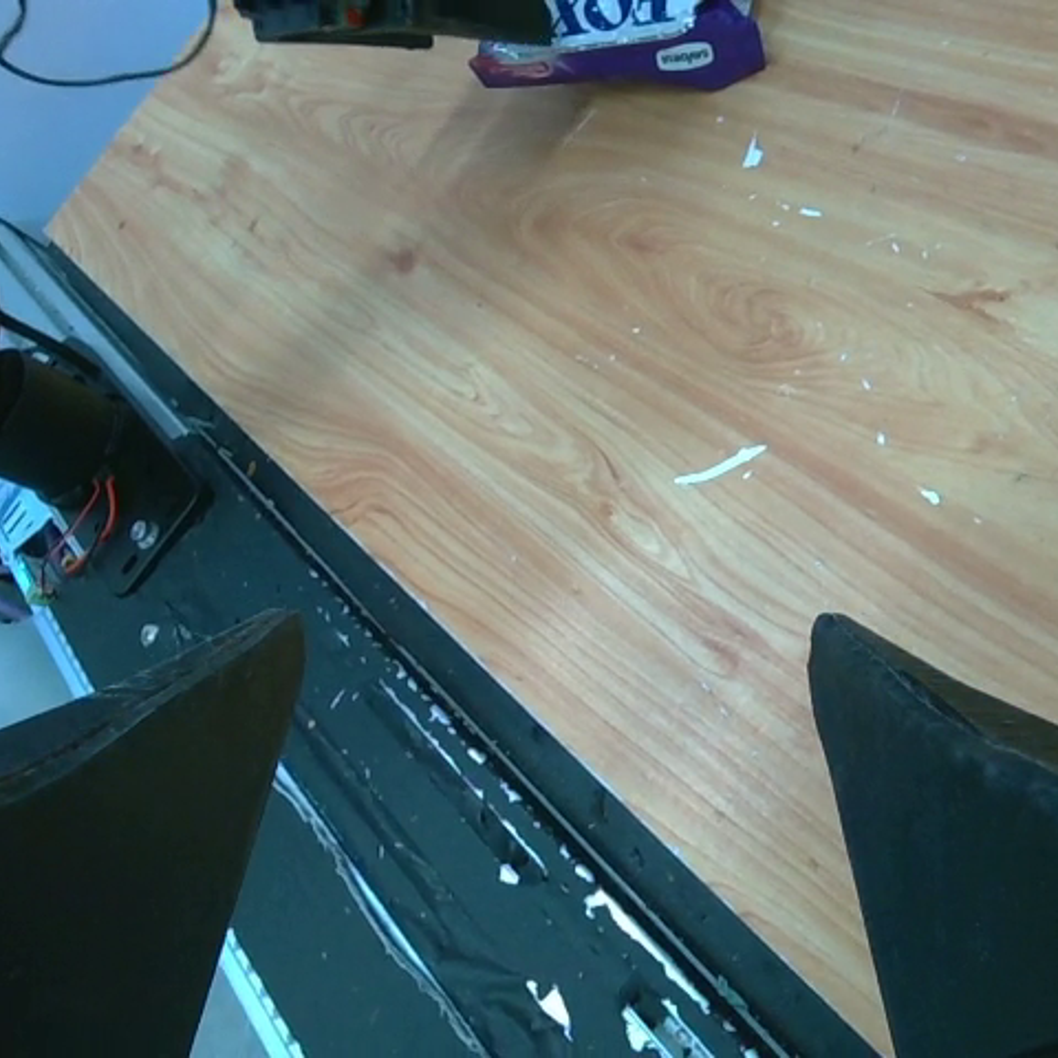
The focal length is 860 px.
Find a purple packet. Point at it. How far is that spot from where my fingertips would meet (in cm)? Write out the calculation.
Where the fingertips would meet: at (551, 636), depth: about 14.9 cm
Purple packet: at (710, 49), depth: about 35.0 cm
Forward = object depth - fingertip depth = 35.0 - 14.9 = 20.1 cm
Right of the fingertips: about 5.7 cm
Down from the fingertips: about -21.4 cm
Distance = sqrt(forward^2 + right^2 + down^2) = sqrt(20.1^2 + 5.7^2 + (-21.4)^2) = 29.9 cm
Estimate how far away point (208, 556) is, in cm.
40.7
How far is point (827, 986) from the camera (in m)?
0.234
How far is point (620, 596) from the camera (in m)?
0.303
